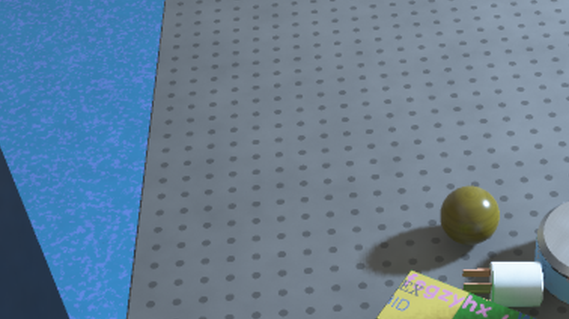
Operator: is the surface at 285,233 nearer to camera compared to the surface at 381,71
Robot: yes
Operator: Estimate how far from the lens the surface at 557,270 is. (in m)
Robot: 0.645 metres
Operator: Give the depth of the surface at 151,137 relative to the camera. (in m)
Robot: 0.848 metres
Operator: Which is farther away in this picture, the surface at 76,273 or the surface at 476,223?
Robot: the surface at 76,273
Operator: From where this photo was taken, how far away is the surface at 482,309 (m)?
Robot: 0.616 metres
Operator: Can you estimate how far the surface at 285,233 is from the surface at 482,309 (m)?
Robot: 0.182 metres
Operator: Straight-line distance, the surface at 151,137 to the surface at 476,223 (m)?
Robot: 0.303 metres
